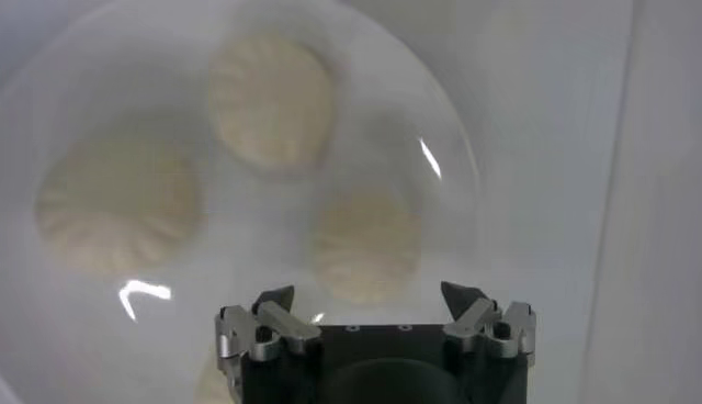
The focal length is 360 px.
1. Tell which is farther away: the spot at pixel (133, 81) or the spot at pixel (663, 221). Tell me briefly.
That would be the spot at pixel (663, 221).
2. From where this photo was taken, how far away is the spot at pixel (134, 184)? Tell me briefly.
217 millimeters.
3. Which is closer to where the photo was taken from, the spot at pixel (573, 330) or the spot at pixel (69, 91)? Tell me briefly.
It's the spot at pixel (69, 91).
4. How far from the camera would you say the spot at pixel (653, 121) is? Tell me briefly.
Estimated at 327 millimeters.
5. How far away from the viewer does the spot at pixel (338, 184) sit? Tell me briefly.
Maybe 255 millimeters.
